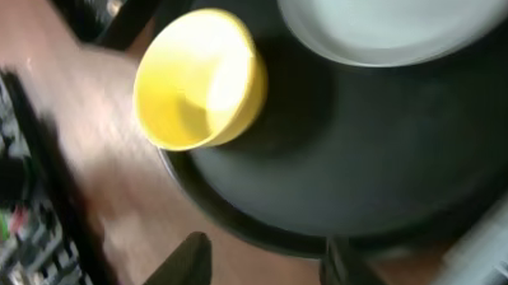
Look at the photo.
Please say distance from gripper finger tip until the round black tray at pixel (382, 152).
Approx. 22.3 centimeters
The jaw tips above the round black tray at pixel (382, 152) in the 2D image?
No
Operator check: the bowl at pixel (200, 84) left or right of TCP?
Left
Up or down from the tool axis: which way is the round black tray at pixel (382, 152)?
Down
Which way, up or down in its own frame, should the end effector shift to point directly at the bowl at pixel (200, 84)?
Down
